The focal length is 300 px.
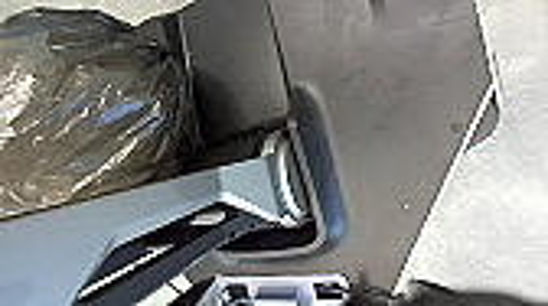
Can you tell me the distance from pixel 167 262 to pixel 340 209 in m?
0.237

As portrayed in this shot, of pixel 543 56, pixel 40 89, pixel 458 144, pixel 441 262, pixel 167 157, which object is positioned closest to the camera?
pixel 40 89

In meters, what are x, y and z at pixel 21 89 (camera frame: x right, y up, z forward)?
(-0.252, 0.064, 0.294)

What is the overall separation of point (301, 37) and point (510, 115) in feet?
1.489

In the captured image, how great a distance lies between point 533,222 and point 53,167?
819 millimetres

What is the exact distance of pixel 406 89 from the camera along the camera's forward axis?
13.70 inches

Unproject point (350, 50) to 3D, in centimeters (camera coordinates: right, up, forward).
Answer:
(9.6, 12.7, 36.5)

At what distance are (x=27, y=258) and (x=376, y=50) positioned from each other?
1.205ft

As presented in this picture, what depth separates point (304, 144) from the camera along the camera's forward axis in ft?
1.239

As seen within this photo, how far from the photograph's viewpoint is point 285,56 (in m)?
0.396

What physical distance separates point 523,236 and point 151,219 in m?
0.732

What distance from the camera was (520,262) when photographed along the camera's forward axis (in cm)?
61.9

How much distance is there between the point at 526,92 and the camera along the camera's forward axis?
21.22 inches

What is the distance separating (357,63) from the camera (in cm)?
36.4

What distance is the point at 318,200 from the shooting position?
37.7 centimetres

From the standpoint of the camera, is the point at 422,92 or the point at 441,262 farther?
the point at 441,262

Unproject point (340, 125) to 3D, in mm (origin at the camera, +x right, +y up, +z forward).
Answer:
(86, 35, 376)

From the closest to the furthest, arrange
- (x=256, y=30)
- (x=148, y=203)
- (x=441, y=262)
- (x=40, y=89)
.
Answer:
(x=148, y=203) → (x=40, y=89) → (x=256, y=30) → (x=441, y=262)

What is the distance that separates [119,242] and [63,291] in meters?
0.037

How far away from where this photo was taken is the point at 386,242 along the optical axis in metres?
0.371

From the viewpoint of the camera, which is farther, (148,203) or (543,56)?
(543,56)

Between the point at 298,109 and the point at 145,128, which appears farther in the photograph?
the point at 298,109

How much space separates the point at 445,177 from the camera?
1.117 feet
